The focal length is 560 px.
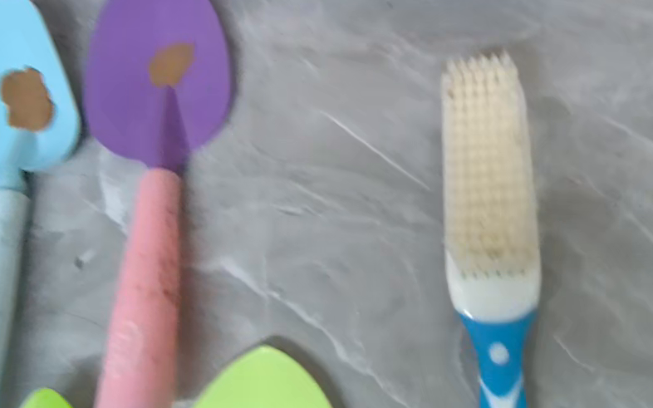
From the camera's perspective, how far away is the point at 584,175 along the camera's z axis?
213mm

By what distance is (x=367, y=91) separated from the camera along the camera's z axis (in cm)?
25.5

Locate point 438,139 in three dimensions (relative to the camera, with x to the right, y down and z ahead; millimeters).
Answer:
(50, -27, 239)

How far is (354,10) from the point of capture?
270 millimetres

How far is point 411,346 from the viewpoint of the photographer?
220 millimetres

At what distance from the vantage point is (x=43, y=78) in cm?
30.7

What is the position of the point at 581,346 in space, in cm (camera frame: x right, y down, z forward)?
(9.6, 5.0, 19.9)

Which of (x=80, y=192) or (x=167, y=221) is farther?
(x=80, y=192)

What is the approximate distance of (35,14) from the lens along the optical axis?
0.30 meters

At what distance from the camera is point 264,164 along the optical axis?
0.862ft

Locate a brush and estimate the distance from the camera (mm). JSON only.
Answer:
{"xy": [491, 236], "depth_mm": 188}

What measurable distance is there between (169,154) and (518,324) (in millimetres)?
171

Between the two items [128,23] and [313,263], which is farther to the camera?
[128,23]

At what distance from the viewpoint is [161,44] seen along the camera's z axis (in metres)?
0.29

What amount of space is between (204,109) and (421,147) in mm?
106

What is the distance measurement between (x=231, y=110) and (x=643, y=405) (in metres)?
0.21

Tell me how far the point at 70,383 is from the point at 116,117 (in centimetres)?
11.3

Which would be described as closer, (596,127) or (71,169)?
(596,127)
